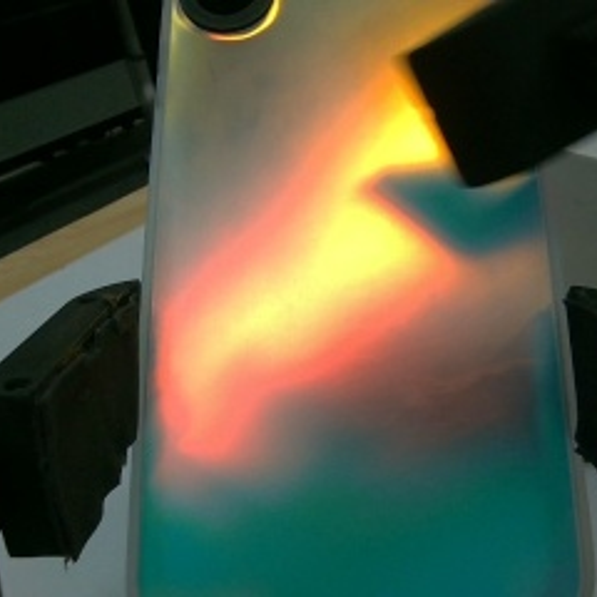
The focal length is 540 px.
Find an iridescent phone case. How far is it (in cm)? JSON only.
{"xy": [354, 461], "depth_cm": 8.2}
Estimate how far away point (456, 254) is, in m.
0.086
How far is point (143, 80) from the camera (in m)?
1.724
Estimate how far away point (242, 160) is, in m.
0.090
